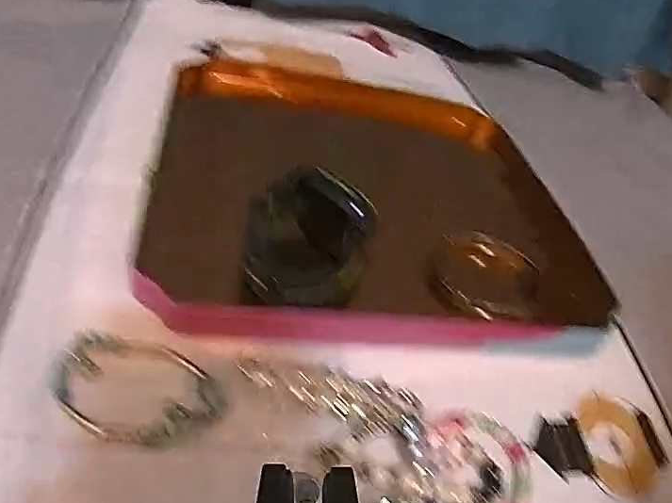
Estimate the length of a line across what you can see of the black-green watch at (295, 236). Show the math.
True size ≈ 5.6 cm
Edges: (245, 231), (369, 245)
Apparent size = √((369 − 245)² + (245 − 231)²) = 125 px
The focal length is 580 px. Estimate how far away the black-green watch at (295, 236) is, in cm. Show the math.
Depth = focal length × true size / apparent size = 580 × 5.6 / 125 = 26.0 cm
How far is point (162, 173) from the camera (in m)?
0.311
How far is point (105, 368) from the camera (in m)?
0.217
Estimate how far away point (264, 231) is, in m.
0.258
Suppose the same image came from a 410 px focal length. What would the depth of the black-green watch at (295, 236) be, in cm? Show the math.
Depth = focal length × true size / apparent size = 410 × 5.6 / 125 = 18.4 cm
